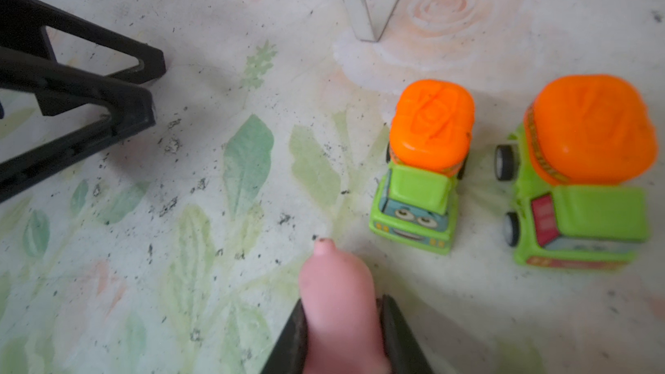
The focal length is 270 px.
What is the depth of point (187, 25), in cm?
21.2
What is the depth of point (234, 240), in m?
0.129
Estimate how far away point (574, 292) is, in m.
0.088
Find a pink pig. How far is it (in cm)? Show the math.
Position in the image: (346, 355)
Edges: (304, 313), (377, 312)
Size in the image = sqrt((377 - 304)^2 + (313 - 312)^2) = 73 px
True size: about 2.2 cm
Depth = focal length * true size / size in the image = 270 * 2.2 / 73 = 8.1 cm
